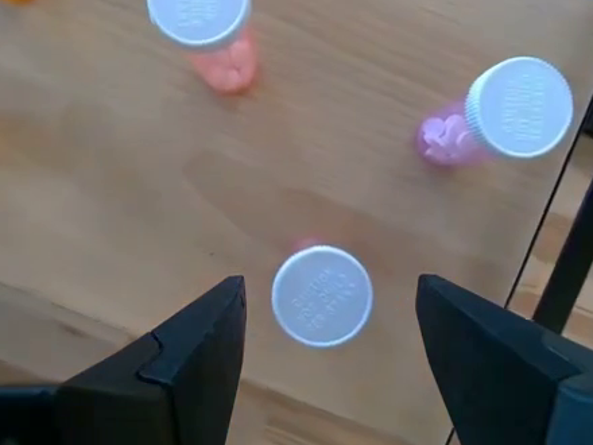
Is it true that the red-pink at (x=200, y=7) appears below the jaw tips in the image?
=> No.
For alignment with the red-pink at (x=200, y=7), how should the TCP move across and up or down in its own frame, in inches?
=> 1.4 inches to the left and 2.6 inches up.
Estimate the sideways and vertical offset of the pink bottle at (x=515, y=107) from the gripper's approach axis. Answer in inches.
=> 1.8 inches to the right and 1.7 inches up.
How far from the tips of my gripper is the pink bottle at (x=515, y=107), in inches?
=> 2.6 inches.
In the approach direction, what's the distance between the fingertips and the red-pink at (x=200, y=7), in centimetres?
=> 2.7 centimetres.
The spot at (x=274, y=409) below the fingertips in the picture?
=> Yes.
